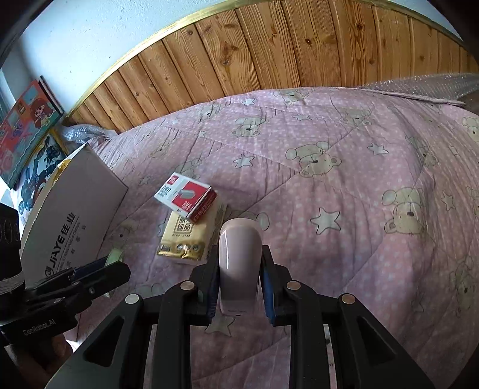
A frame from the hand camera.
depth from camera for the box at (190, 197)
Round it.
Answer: 0.16 metres
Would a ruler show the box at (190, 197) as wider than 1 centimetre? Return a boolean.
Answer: True
